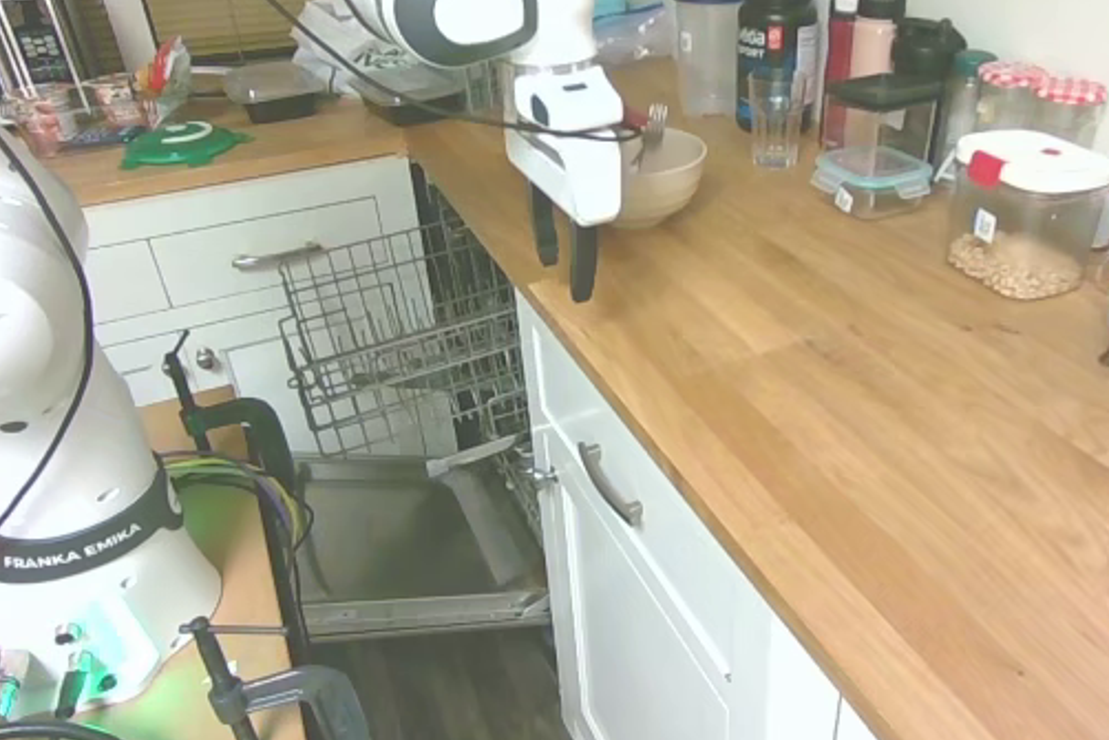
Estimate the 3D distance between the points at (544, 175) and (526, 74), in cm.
10.0
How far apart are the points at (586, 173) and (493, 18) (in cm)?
13.8
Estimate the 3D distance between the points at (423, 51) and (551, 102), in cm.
10.5
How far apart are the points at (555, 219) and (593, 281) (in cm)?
9.4
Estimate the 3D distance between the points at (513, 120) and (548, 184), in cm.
10.1
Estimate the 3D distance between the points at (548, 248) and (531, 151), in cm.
11.5
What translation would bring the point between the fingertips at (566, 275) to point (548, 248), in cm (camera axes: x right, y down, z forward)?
-2.1, -2.8, 2.4
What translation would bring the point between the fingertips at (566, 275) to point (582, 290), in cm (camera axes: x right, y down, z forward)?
2.0, 1.6, -4.1
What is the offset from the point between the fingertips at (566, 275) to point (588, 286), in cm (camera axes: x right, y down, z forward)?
2.6, 1.2, -4.0
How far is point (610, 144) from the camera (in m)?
0.714
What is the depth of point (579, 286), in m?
0.808
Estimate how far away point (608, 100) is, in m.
0.711
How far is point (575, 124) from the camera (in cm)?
69.6
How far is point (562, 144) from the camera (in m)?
0.703
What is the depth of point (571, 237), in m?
0.781
